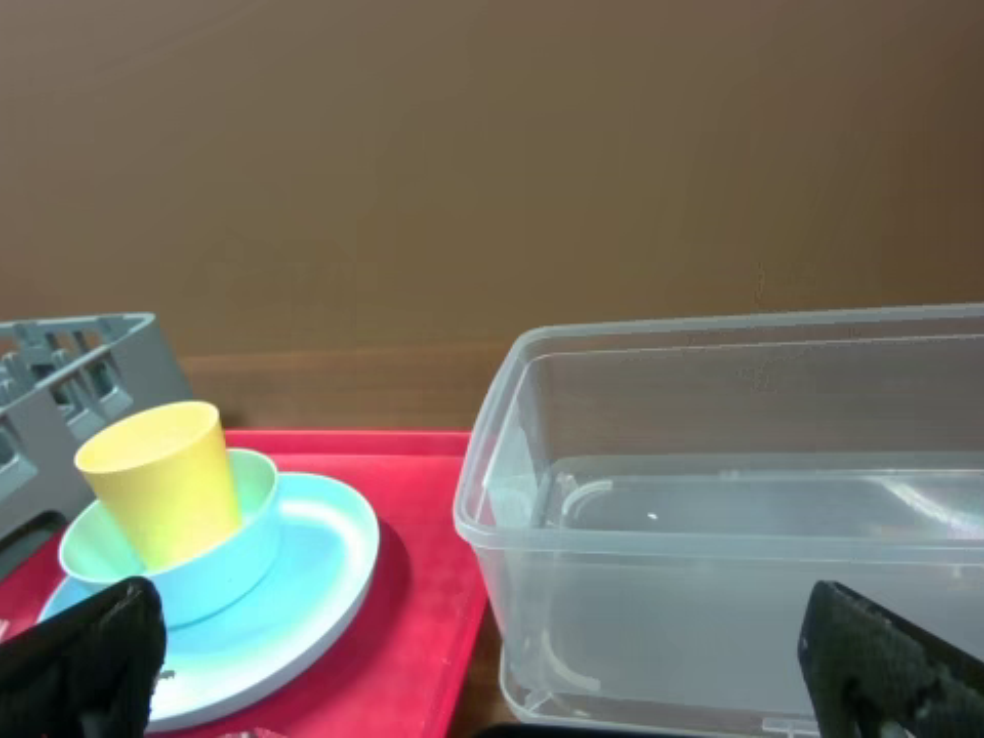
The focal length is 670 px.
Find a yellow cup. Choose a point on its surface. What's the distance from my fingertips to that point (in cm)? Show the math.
Where the fingertips would meet: pixel (480, 610), depth: about 9.5 cm
Yellow cup: pixel (152, 462), depth: about 33.2 cm
Forward = object depth - fingertip depth = 33.2 - 9.5 = 23.7 cm
Right of the fingertips: about -16.5 cm
Down from the fingertips: about 1.3 cm
Distance = sqrt(forward^2 + right^2 + down^2) = sqrt(23.7^2 + (-16.5)^2 + 1.3^2) = 28.9 cm
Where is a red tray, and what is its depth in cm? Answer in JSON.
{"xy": [380, 685], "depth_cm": 30.2}
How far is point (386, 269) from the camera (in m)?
0.632
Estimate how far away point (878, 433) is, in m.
0.363
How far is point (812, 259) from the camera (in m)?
0.543
